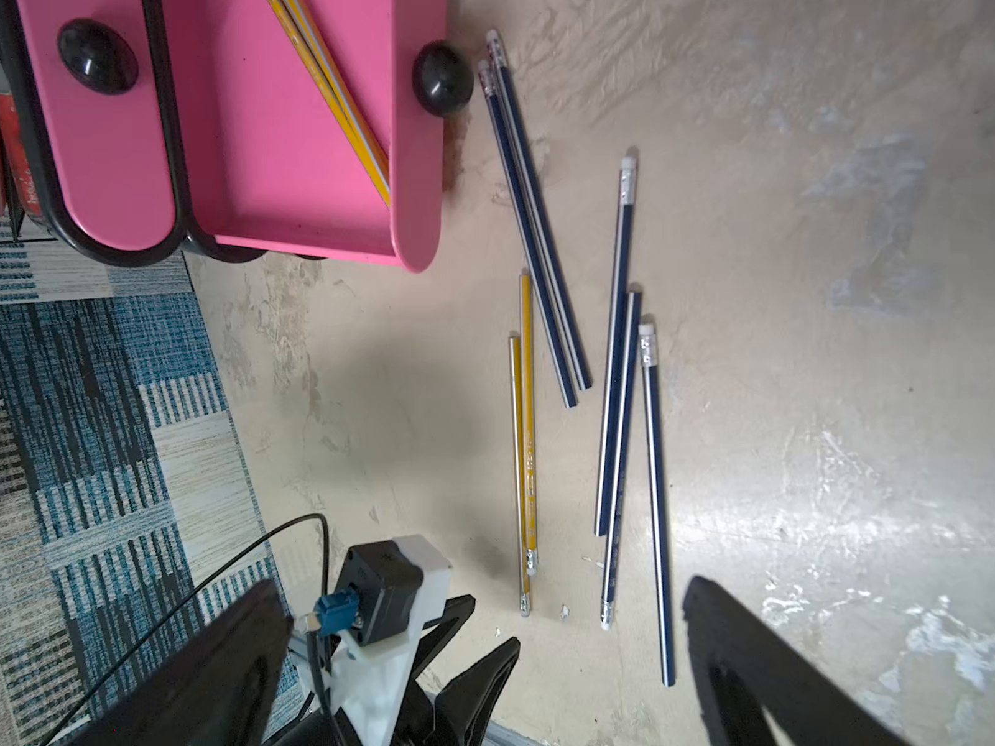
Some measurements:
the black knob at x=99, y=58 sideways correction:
left by 19.6 cm
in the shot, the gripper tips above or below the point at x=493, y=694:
above
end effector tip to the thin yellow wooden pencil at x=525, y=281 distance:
18.7 cm
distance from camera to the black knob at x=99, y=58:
21.0 cm
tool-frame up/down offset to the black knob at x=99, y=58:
up by 12.5 cm
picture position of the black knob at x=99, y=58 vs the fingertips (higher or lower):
higher
